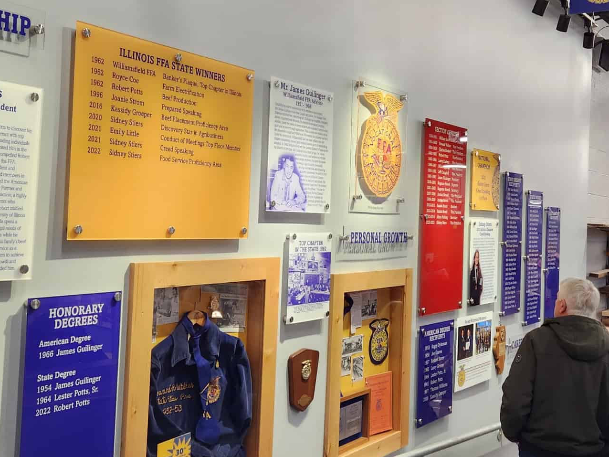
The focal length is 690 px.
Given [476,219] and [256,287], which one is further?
[476,219]

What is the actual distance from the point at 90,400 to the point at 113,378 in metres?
0.09

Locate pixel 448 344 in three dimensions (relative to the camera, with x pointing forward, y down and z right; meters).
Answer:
(3.66, 0.63, 0.78)

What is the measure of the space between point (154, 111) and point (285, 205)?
0.66 metres

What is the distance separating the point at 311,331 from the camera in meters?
2.87

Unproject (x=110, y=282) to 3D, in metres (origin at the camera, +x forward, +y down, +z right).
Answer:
(2.16, 0.16, -0.56)

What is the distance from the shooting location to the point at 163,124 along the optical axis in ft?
7.37

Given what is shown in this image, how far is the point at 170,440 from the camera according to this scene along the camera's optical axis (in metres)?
2.39

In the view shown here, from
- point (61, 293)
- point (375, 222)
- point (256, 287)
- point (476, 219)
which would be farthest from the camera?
point (476, 219)

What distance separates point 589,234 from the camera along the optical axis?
19.7 ft

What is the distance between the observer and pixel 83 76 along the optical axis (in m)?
2.05

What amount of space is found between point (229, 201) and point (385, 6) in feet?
4.51

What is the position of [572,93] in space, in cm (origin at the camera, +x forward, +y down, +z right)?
(494, -102, 202)

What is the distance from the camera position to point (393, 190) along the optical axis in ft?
10.8

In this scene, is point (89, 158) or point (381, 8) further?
point (381, 8)

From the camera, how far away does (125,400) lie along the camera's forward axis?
2.20 meters

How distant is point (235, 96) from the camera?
8.11ft

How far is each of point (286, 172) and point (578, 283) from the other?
1608 millimetres

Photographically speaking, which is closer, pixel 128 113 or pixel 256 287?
pixel 128 113

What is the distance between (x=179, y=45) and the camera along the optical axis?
91.5 inches

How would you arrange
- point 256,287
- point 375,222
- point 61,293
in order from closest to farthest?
point 61,293 → point 256,287 → point 375,222

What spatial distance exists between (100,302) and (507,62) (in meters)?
3.01

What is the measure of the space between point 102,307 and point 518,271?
9.57 ft
